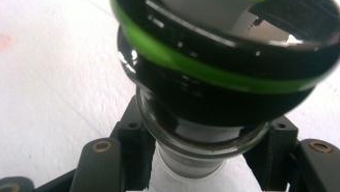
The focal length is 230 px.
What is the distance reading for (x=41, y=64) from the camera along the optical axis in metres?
0.209

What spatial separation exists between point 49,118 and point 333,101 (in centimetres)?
22.5

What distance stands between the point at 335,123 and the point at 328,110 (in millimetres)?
11

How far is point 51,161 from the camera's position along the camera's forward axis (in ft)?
0.541

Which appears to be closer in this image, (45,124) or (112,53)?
(45,124)

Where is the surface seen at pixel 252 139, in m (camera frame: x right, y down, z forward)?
(0.027, 0.014, 0.072)

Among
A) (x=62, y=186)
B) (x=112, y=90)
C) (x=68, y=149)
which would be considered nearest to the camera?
(x=62, y=186)

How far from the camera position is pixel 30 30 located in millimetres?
232

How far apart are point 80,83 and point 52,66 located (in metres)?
0.035

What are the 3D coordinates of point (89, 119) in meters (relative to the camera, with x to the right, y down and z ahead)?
(-0.063, 0.019, 0.179)

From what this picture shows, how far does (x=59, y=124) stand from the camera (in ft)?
0.587

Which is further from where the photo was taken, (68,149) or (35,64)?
(35,64)

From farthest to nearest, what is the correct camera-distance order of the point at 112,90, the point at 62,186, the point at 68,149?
the point at 112,90 → the point at 68,149 → the point at 62,186

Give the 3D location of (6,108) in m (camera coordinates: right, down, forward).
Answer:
(-0.135, 0.010, 0.189)

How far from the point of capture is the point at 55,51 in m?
0.216

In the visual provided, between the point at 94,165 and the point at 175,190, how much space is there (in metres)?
0.103

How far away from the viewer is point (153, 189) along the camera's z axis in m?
0.151

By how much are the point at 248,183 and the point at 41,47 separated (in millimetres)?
217

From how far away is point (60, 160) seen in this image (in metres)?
0.165

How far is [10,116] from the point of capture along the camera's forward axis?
185 millimetres

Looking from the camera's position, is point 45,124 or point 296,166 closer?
point 296,166

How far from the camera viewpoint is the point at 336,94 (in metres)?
0.176

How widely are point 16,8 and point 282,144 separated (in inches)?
11.51
